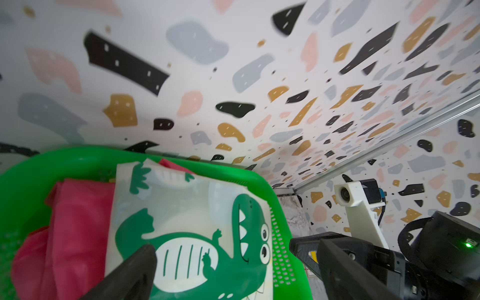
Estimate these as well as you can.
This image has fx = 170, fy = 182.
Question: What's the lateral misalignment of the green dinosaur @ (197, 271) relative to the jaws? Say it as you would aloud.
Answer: left: four centimetres

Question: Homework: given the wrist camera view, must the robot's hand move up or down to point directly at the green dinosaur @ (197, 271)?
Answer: down

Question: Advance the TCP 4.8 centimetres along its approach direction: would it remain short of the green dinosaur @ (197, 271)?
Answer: no

